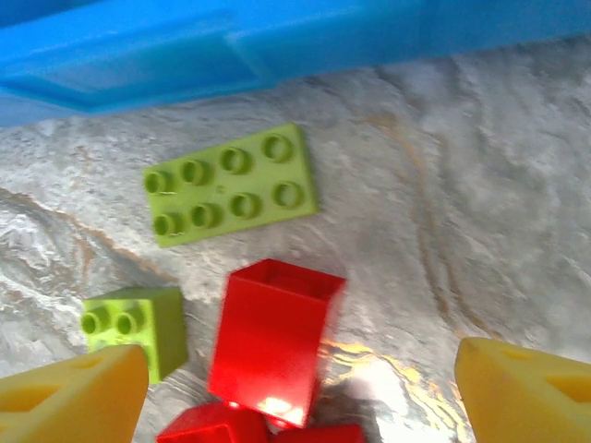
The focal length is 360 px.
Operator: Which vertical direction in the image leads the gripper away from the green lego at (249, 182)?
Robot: Down.
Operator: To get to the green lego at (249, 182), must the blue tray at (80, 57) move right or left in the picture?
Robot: Right.
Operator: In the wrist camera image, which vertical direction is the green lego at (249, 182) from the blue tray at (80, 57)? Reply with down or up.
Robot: Down.
